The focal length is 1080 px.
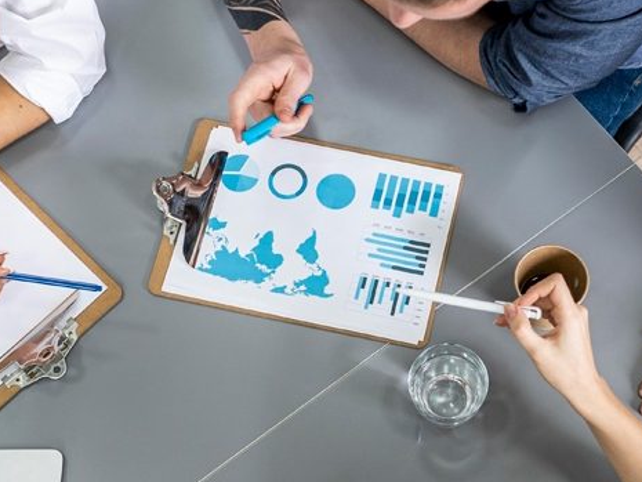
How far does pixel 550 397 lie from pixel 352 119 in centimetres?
47

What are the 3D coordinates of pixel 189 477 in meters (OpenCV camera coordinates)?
(-0.16, 0.29, 1.34)

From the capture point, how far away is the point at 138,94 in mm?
1546

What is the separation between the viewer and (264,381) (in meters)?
1.37

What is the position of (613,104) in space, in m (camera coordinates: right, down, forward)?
(0.47, -0.22, 1.71)

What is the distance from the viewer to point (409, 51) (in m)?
1.53

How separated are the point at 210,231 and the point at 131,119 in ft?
0.70

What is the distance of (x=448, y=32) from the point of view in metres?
1.49

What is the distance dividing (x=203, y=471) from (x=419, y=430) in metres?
0.27

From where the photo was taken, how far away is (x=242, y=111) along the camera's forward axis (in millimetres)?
1433

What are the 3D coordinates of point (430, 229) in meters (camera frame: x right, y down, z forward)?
(0.14, -0.01, 1.42)

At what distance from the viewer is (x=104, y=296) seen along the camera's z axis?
56.0 inches

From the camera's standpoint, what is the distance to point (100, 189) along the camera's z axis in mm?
1492

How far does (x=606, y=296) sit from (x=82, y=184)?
716 millimetres

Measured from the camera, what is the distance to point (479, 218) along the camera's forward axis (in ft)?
4.68

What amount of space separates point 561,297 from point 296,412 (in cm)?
36

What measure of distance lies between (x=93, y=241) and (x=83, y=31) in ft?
0.93

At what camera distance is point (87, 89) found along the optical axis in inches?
60.4
